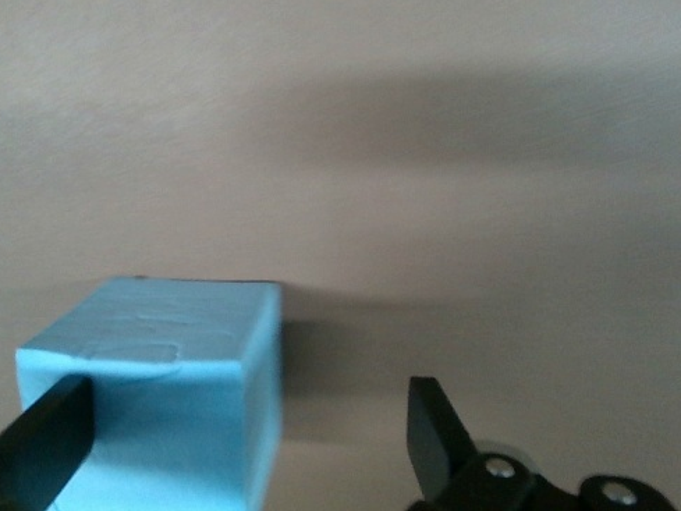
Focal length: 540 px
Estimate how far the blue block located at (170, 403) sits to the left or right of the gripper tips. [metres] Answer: left by 0.019 m
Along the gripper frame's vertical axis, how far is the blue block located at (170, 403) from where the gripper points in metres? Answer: up by 0.013 m
